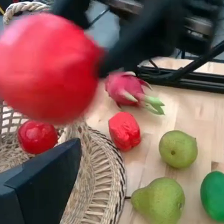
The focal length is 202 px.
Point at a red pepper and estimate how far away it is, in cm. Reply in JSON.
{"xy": [124, 131], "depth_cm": 44.4}
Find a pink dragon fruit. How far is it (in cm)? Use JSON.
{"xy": [124, 88], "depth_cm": 53.3}
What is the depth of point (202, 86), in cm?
61.0
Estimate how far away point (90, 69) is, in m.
0.142
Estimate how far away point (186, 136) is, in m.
0.415
